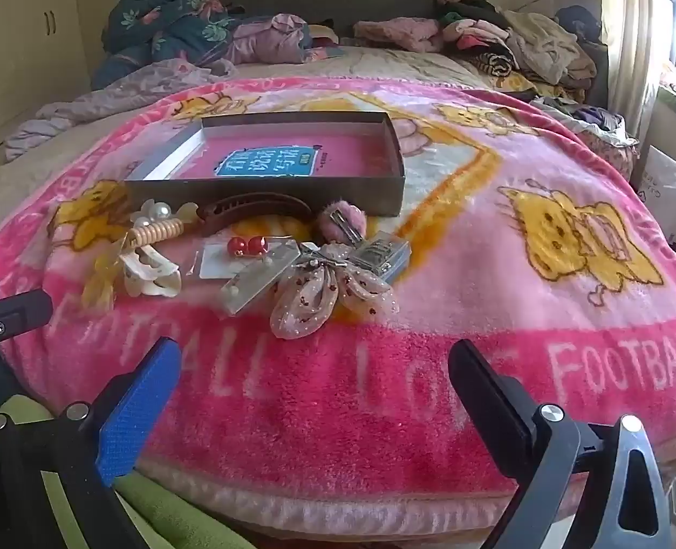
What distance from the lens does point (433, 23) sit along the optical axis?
4.611ft

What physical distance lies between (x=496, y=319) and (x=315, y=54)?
1.365m

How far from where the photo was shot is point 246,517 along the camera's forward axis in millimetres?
184

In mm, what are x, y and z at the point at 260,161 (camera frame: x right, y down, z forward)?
(-99, -145, 400)

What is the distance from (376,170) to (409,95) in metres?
0.434

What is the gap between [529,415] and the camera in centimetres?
6.9

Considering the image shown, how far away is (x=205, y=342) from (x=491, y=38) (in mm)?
1826

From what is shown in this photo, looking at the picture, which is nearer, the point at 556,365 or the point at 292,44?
the point at 556,365

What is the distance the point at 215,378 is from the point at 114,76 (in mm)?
1448

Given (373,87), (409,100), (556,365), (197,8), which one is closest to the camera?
(556,365)

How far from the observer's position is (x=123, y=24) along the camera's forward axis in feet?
3.010

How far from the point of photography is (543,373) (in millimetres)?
198

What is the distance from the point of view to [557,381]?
194 mm

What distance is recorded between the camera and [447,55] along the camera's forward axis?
143.9 cm

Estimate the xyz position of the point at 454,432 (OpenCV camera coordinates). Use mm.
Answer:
(76, 102, 187)

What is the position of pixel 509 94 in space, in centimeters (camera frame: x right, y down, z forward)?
(87.0, -86.8, 130.6)

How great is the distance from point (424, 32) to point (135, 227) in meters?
1.798

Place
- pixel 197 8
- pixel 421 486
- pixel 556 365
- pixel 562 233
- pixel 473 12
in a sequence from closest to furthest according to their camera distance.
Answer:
1. pixel 421 486
2. pixel 556 365
3. pixel 562 233
4. pixel 197 8
5. pixel 473 12

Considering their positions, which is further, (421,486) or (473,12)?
(473,12)

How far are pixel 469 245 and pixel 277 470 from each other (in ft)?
0.788

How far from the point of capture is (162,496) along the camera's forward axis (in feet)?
0.592

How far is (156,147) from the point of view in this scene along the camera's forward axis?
0.468 metres

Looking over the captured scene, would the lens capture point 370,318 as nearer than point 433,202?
Yes
